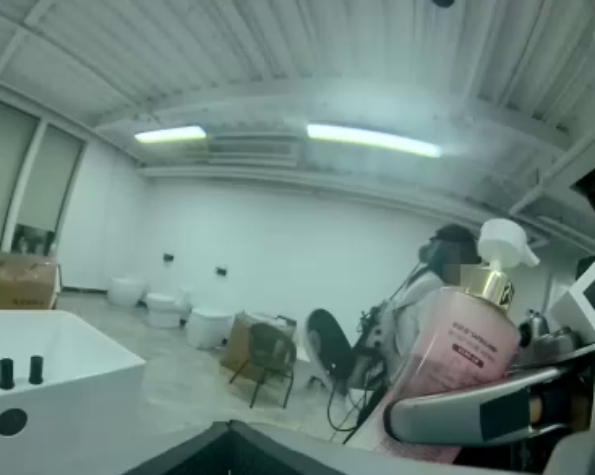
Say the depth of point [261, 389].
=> 2.203 m
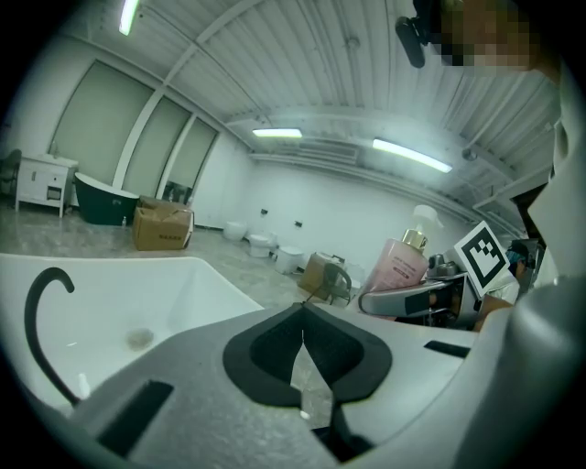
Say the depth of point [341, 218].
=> 3.117 m
